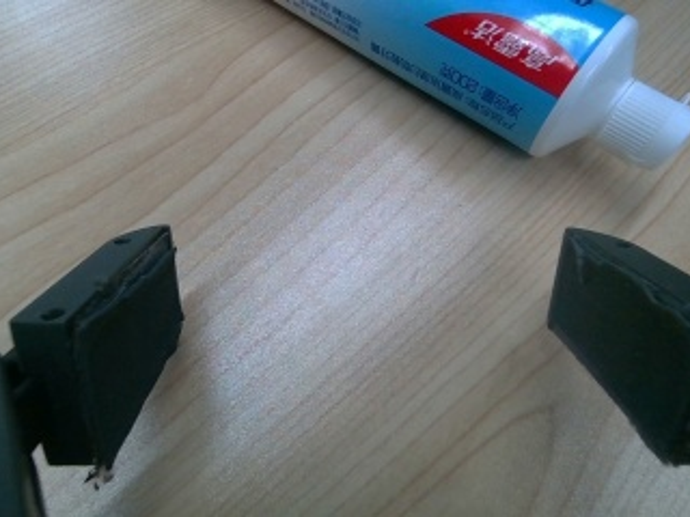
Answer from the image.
<question>How far is the cap at pixel (652, 121) located from the blue-and-white plastic toothpaste tube at pixel (525, 61)? Answer in millimetres. Leave out the unit.</question>
<answer>33</answer>
<question>The cap at pixel (652, 121) — how wide is it in reality? Answer in millimetres. Leave out the unit.</question>
<answer>17</answer>
<question>How far away from the viewer does the blue-and-white plastic toothpaste tube at pixel (525, 61) sit? Answer in millimetres. Leave out the unit.</question>
<answer>109</answer>
